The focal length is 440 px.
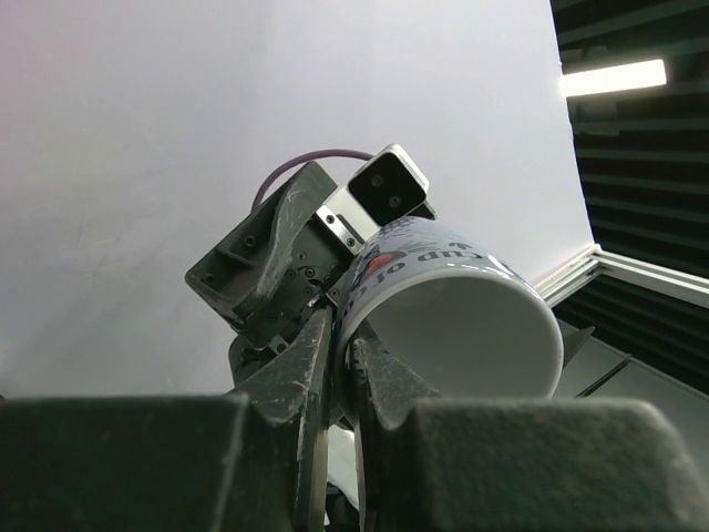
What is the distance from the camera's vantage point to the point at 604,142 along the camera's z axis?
87.80 inches

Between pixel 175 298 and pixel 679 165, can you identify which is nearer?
pixel 175 298

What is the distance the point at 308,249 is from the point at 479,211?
0.526m

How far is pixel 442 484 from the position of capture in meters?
0.030

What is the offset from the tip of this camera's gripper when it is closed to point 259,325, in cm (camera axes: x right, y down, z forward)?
(-4.8, 1.4, 10.1)

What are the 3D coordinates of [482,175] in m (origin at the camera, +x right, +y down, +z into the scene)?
(0.226, -0.155, 0.719)

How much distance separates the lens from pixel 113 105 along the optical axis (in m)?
0.549

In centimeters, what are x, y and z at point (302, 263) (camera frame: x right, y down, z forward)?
(-2.8, -0.4, 27.6)

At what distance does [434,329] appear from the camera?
18.4cm

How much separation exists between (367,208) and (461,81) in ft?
1.518

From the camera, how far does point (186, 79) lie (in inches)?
21.81

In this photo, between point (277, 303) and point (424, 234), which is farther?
point (277, 303)

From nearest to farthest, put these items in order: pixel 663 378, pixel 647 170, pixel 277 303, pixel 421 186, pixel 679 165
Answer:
pixel 277 303
pixel 421 186
pixel 679 165
pixel 647 170
pixel 663 378

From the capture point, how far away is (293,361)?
98 millimetres

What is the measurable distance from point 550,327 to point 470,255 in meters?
0.032

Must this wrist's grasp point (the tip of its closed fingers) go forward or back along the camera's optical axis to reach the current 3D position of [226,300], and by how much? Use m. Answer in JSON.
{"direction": "forward", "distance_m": 0.048}

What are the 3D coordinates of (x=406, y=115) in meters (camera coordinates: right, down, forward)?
(0.089, -0.229, 0.649)

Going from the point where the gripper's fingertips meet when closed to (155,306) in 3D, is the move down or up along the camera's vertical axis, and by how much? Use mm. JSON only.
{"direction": "down", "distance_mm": 36}

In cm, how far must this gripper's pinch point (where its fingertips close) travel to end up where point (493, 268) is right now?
5.4

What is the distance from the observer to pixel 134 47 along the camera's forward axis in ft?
1.770

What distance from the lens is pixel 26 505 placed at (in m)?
0.029

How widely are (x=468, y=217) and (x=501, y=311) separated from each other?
60.6cm

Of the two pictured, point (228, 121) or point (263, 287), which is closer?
point (263, 287)

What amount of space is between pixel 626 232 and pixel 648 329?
0.686 meters

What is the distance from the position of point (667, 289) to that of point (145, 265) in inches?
31.91

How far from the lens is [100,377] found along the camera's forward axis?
631 millimetres

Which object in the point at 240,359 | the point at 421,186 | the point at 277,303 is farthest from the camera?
the point at 240,359
